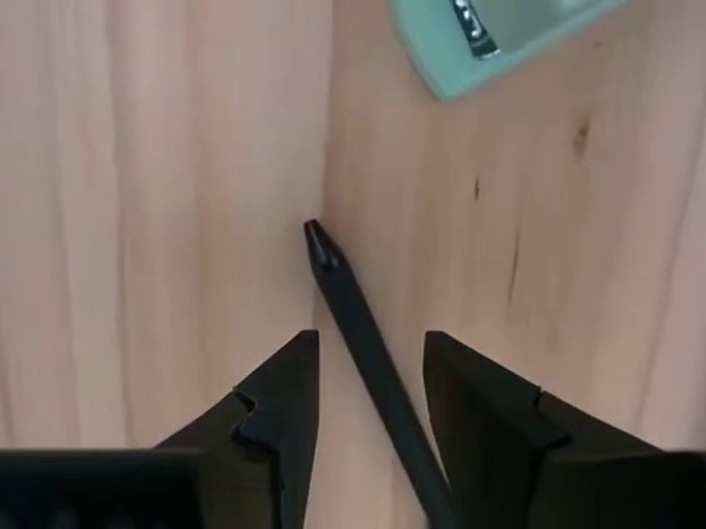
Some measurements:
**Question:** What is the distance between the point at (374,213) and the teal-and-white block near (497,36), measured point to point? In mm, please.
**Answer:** 52

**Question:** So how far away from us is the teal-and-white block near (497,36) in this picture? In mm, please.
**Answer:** 114

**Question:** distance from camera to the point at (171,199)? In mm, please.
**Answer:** 129

